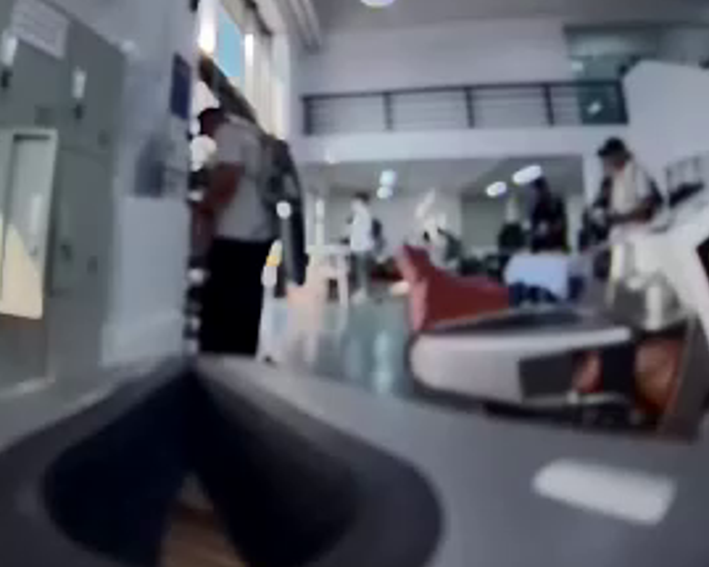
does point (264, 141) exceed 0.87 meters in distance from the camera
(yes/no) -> yes
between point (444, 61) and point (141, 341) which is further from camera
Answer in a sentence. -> I'd go with point (444, 61).
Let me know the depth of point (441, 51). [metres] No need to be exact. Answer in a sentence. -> The camera is 6.7 meters from point (441, 51).
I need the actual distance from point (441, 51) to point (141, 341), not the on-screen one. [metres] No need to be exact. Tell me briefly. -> Approximately 7.2 meters.
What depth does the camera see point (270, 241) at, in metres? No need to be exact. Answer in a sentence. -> I'd estimate 2.2 meters.
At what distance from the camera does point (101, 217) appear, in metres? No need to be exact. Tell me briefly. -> Approximately 1.1 meters.
